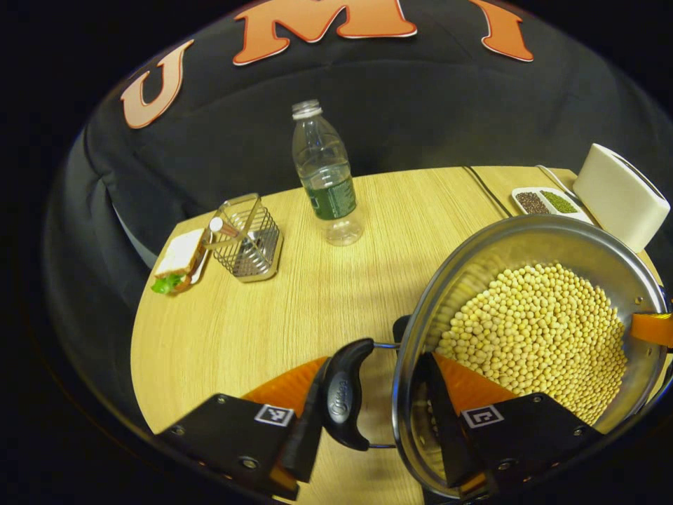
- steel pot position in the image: column 532, row 330
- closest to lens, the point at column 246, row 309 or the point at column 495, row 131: point at column 246, row 309
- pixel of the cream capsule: can't see any cream capsule
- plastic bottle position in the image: column 324, row 176
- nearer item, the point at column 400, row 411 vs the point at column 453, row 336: point at column 400, row 411
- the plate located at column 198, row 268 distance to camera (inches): 13.5
